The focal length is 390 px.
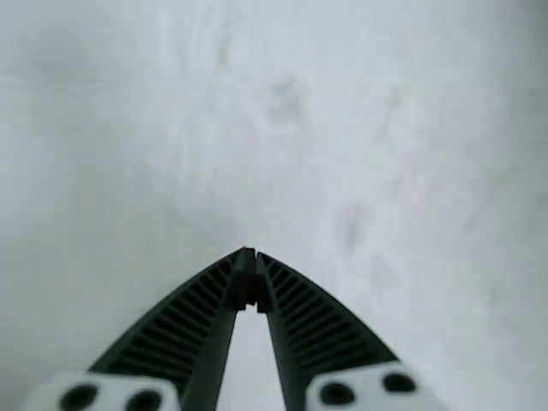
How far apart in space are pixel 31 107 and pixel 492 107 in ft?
0.639

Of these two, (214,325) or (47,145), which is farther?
(47,145)

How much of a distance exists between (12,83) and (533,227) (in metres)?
0.227

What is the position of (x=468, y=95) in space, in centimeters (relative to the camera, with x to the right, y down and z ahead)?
(7.8, -4.4, 15.6)

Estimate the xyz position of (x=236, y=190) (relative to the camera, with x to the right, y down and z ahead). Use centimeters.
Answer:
(-1.5, -0.6, 15.9)

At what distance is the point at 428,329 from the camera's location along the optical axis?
14.7 centimetres

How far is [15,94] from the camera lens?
17.2cm

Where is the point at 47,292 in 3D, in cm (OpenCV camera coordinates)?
(-9.4, 3.7, 16.1)

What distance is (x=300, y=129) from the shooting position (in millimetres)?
160

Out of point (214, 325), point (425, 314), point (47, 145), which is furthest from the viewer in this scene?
point (47, 145)

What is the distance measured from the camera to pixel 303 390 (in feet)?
0.252

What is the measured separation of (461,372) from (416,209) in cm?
6.3

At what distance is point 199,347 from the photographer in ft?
0.291

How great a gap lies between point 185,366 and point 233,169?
3.60 inches

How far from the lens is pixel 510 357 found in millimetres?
144

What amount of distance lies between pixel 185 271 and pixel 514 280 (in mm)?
127

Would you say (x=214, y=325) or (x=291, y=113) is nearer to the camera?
(x=214, y=325)

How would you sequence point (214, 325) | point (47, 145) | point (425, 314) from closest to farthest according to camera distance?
point (214, 325)
point (425, 314)
point (47, 145)

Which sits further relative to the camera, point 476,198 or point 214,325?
point 476,198

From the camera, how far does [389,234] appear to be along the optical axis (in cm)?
15.2

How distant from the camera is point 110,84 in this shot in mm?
169

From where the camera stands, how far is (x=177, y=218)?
0.160 meters

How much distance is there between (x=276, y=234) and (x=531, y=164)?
0.103 m
